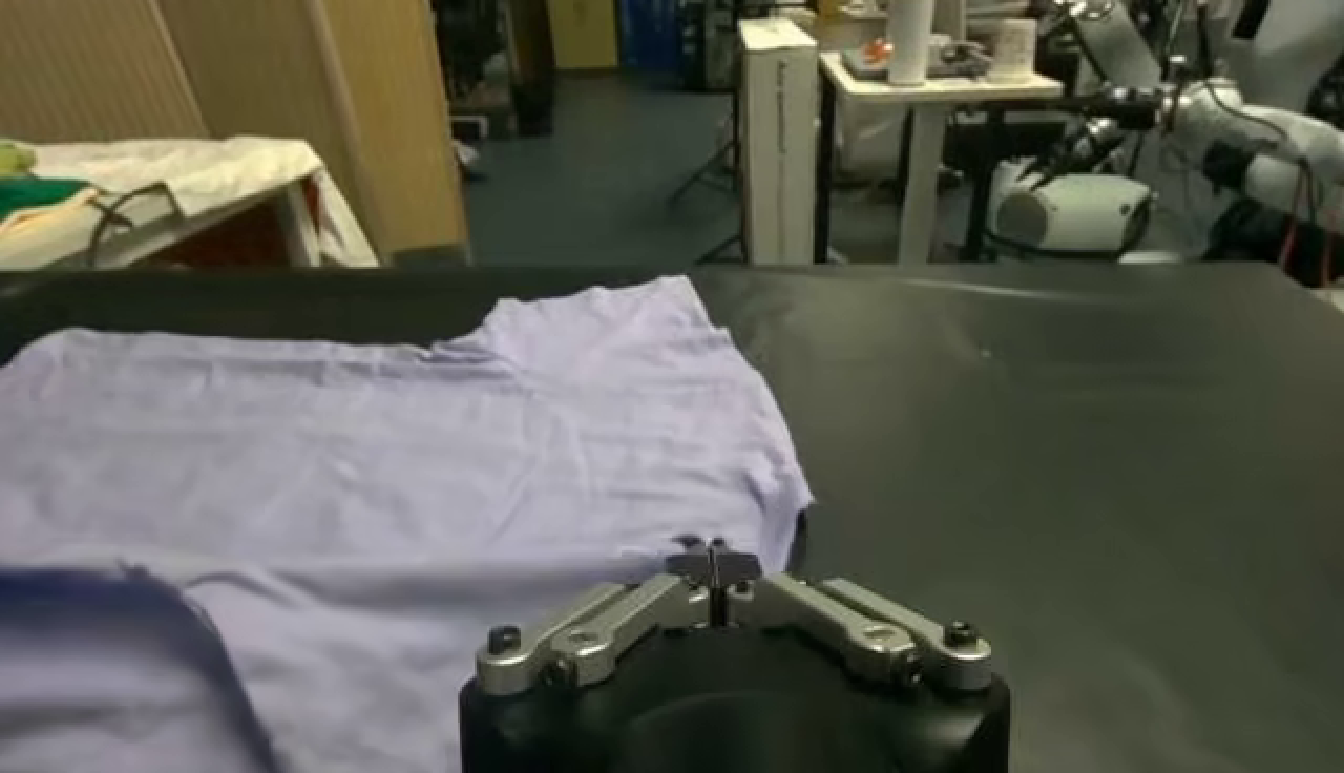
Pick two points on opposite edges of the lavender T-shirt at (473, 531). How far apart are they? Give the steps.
Physical span ≈ 32.3 cm
Edges: (85, 566), (809, 502)
Span in the image = √((809 − 85)² + (566 − 502)²) = 727 px
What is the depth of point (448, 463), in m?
0.371
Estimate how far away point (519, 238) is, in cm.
311.7
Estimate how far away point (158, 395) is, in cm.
44.2
